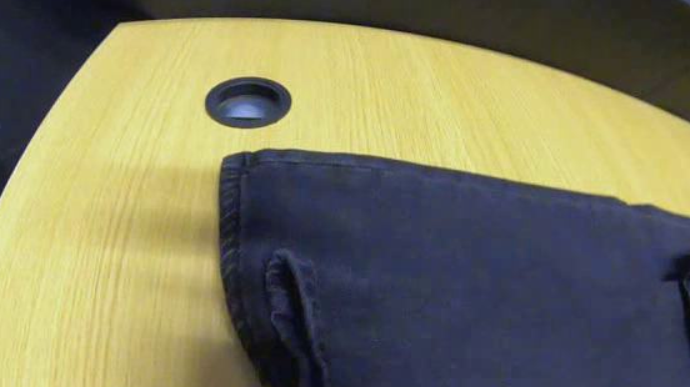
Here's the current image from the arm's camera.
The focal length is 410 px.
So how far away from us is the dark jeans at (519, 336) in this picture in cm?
That's 17.6 cm.

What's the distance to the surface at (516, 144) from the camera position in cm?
Maybe 28.4 cm.

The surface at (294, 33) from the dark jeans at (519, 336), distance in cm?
Looks like 31.1 cm.

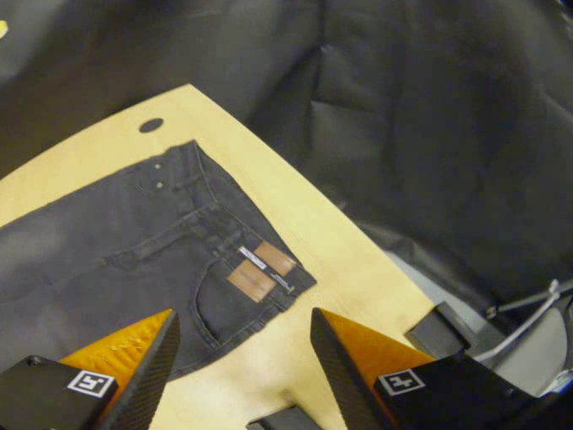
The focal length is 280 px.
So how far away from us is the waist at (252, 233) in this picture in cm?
That's 29.1 cm.

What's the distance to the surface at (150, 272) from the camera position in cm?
Maybe 25.8 cm.

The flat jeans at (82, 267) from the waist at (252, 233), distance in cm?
Looks like 21.6 cm.

